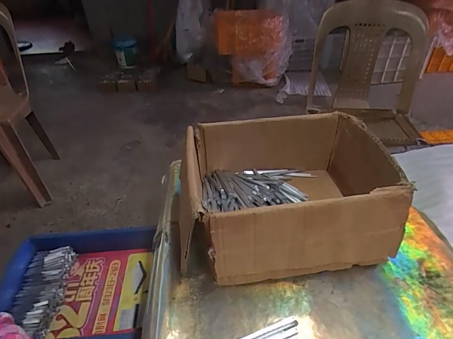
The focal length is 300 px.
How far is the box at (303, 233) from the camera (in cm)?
47.3
